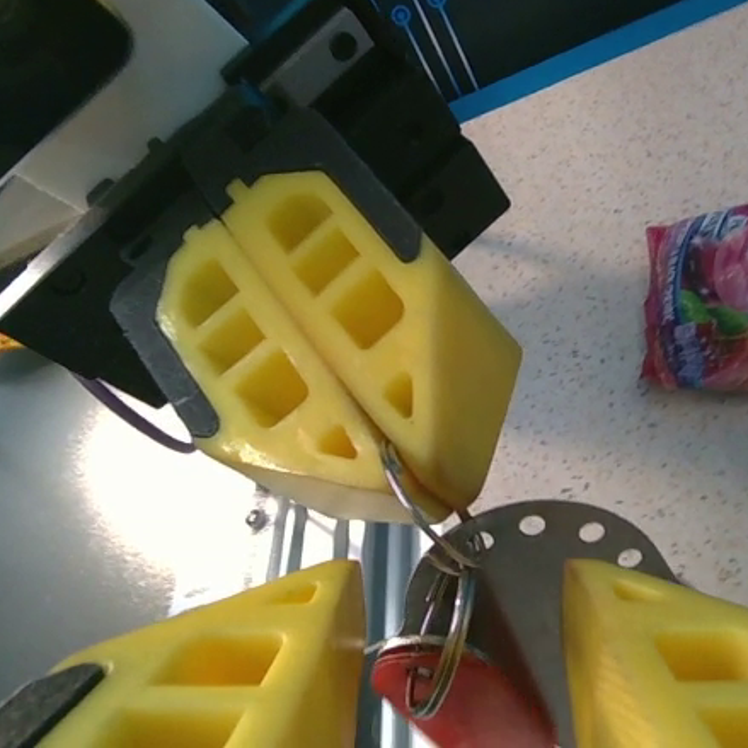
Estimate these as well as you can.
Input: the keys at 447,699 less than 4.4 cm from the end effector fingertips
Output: Yes
